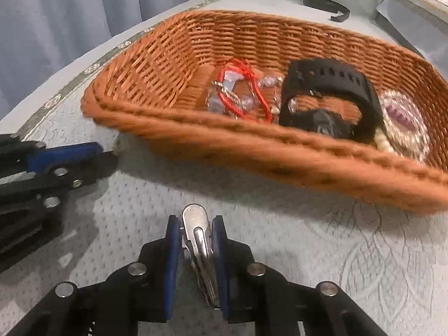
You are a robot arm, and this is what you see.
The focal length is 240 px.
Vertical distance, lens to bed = 4.9 inches
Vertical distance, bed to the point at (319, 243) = 0.0 inches
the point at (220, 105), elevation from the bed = 1.1 inches
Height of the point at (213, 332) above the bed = 0.0 inches
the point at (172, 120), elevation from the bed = 2.4 inches
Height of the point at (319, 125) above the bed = 1.2 inches
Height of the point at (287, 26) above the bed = 2.3 inches
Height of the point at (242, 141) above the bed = 2.4 inches
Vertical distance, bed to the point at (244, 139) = 2.4 inches
